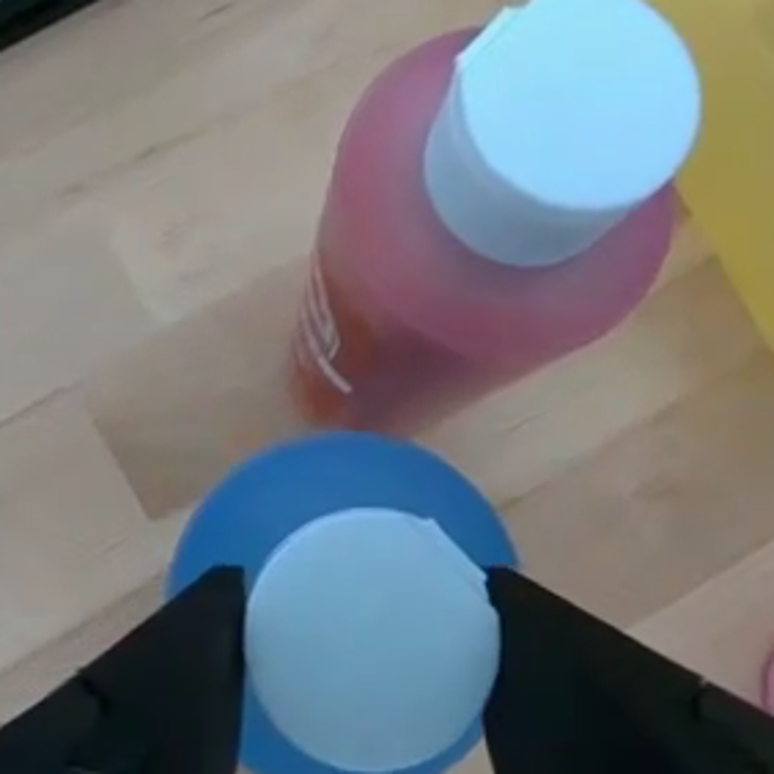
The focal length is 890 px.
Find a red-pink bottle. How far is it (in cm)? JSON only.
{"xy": [525, 124], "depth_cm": 9.9}
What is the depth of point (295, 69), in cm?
26.7
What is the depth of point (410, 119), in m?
0.120
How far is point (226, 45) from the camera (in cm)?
26.7
